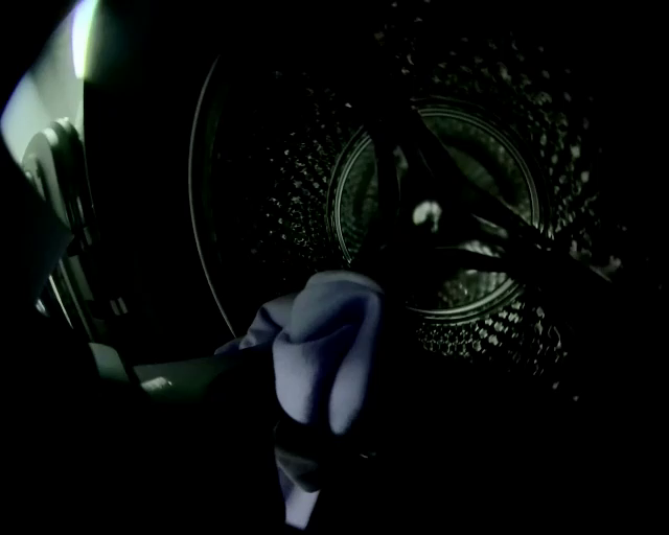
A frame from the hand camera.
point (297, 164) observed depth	284mm
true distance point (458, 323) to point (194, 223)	503mm
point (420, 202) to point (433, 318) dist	287mm
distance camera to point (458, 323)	308mm
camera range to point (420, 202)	317mm
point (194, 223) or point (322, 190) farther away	point (322, 190)
